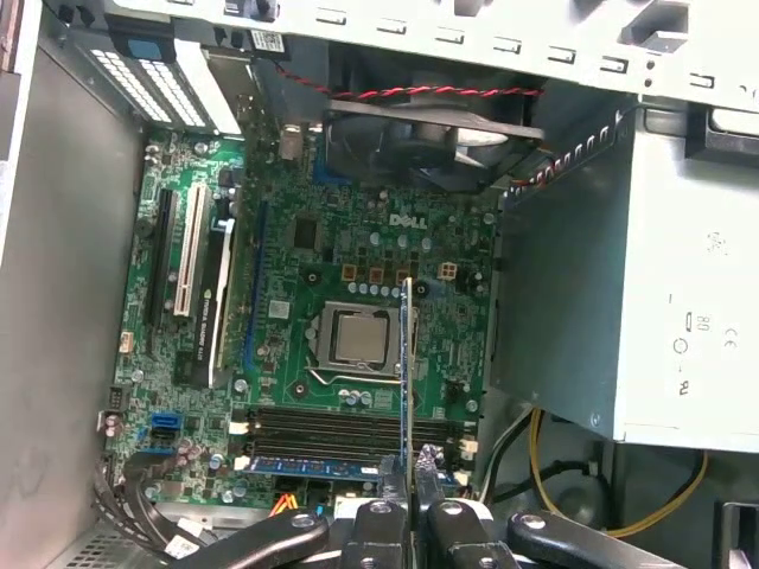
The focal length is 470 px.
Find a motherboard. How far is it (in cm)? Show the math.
Position in the image: (259, 362)
Edge pixels: (126, 291), (487, 341)
Span in the image = √((487 − 126)² + (341 − 291)²) = 364 px
True span ≈ 24.5 cm
Distance from the camera = focal length × true span ÷ span in the image = 470 × 24.5 ÷ 364 = 31.6 cm
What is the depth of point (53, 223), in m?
0.230
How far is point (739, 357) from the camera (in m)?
0.195
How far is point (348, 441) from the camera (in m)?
0.312
